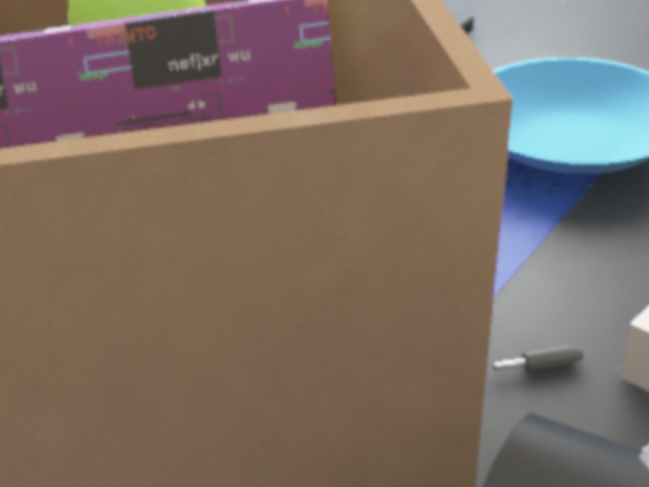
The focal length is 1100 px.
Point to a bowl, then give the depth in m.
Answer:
(591, 115), 0.853 m

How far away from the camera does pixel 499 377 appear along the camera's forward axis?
62.7 centimetres

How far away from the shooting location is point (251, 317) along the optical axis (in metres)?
0.464

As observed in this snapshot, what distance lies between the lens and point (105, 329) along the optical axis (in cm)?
45.3

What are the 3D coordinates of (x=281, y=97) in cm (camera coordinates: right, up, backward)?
(-2.0, 6.6, -49.7)

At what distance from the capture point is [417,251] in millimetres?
461

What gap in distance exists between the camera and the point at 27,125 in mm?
480

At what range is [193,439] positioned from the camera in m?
0.499

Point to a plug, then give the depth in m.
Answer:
(543, 359), 0.626 m

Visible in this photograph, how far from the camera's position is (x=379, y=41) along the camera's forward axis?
1.901 feet

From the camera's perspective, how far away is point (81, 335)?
1.483 feet

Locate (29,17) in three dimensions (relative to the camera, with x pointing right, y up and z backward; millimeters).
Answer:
(-206, 159, -747)
